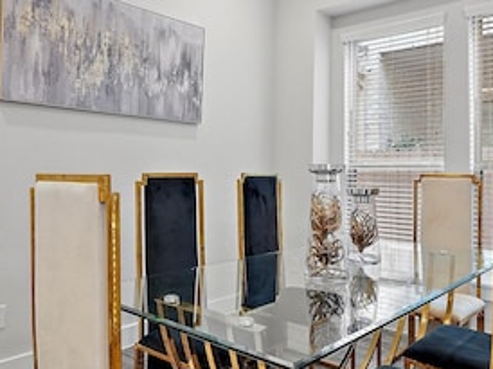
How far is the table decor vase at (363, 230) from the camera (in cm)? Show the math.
Edges: (363, 187), (363, 262)
Real span ≈ 33.6 cm
Span in the image = 262 − 187 = 75 px
Focal length ≈ 480 px
Distance = focal length × real span ÷ span in the image = 480 × 33.6 ÷ 75 = 215.0 cm
